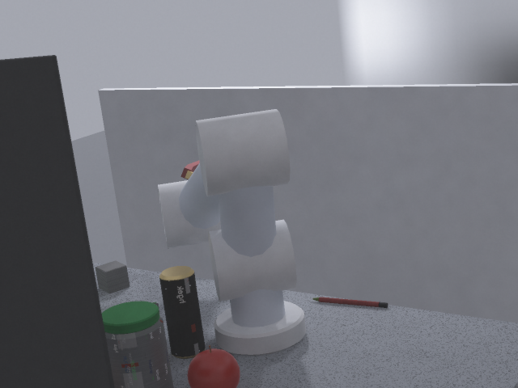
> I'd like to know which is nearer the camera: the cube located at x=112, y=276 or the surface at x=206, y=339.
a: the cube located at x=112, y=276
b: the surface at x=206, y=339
b
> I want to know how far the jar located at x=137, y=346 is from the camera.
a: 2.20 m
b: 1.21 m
b
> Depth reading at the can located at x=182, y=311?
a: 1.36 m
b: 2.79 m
a
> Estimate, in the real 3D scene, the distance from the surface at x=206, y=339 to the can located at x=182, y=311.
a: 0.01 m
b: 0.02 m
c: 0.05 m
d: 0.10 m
d
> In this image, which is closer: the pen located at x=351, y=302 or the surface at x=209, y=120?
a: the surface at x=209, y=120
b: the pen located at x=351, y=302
a
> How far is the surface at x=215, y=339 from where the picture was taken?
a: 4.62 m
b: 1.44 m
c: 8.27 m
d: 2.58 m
b
